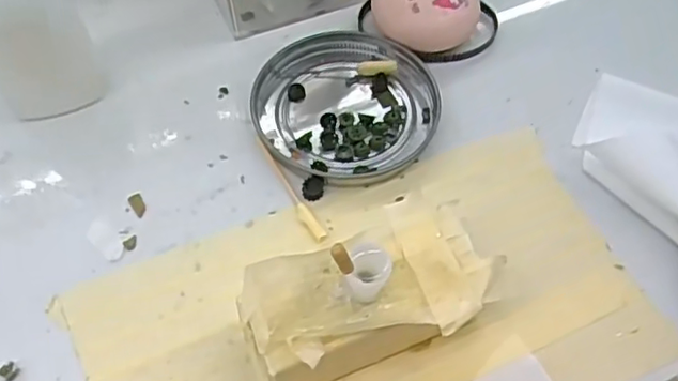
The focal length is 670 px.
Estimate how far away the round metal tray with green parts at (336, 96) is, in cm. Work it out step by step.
Opposite edges: (249, 107), (441, 107)
True span ≈ 8.4 cm
Span in pixels = 441 − 249 = 192 px
Distance = focal length × true span / span in pixels = 670 × 8.4 / 192 = 29.3 cm
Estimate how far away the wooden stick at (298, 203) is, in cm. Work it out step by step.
Opposite edges: (257, 139), (324, 237)
True span ≈ 4.8 cm
Span in pixels = √((324 − 257)² + (237 − 139)²) = 119 px
Distance = focal length × true span / span in pixels = 670 × 4.8 / 119 = 27.0 cm
